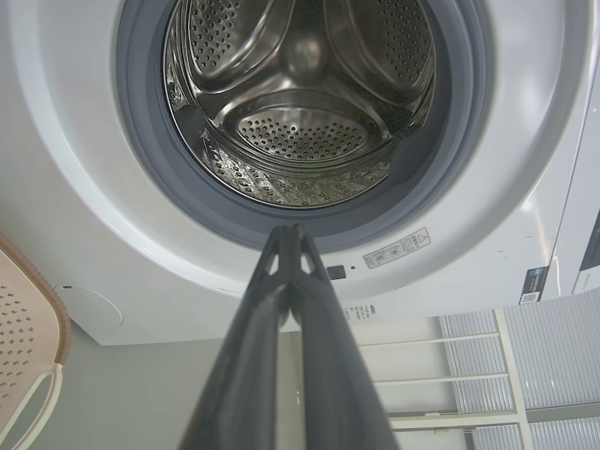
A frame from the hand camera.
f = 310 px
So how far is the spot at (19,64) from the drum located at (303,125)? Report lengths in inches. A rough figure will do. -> 20
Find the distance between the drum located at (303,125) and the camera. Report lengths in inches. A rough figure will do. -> 27
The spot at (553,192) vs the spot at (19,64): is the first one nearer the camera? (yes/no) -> no
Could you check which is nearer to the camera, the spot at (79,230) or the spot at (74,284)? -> spot at (79,230)
